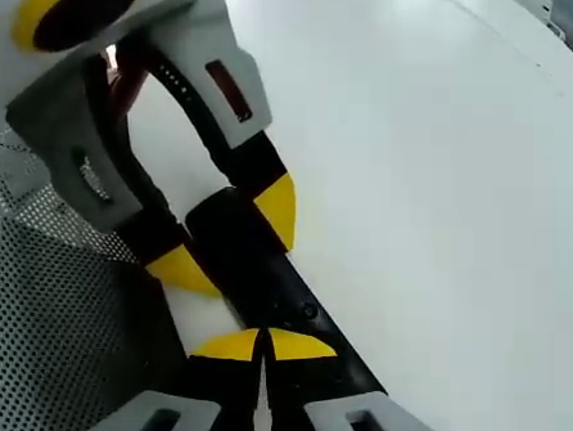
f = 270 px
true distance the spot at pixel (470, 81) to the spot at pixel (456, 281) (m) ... 0.220
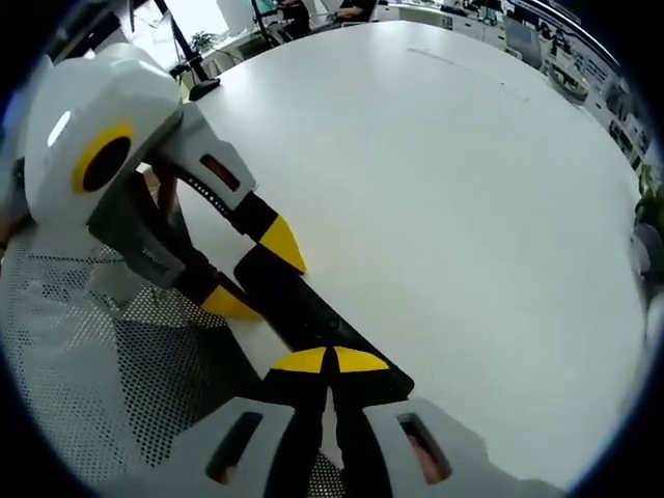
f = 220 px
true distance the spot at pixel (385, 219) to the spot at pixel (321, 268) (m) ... 0.064
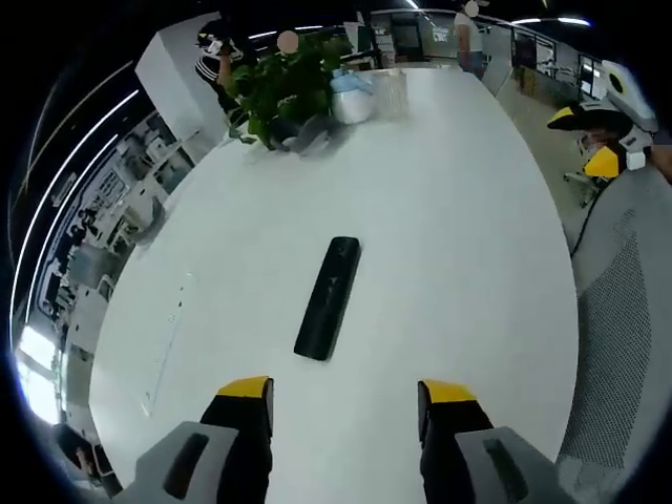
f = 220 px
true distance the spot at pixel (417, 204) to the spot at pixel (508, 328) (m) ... 0.205
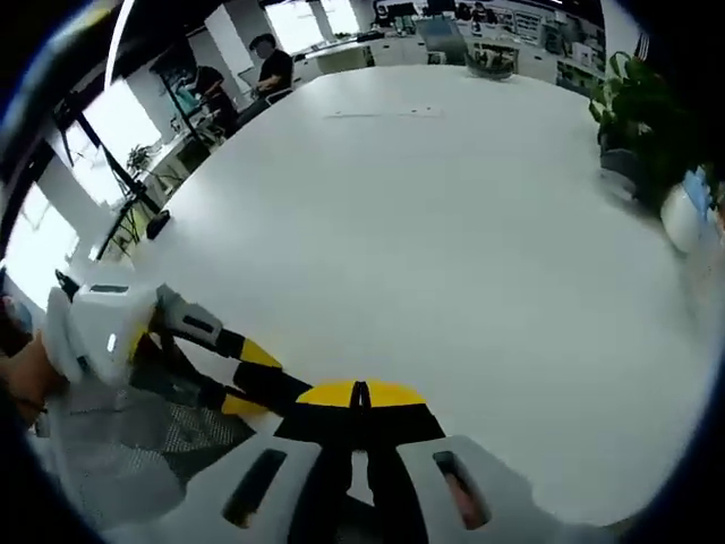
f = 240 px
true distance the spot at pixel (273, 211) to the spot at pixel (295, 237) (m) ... 0.084
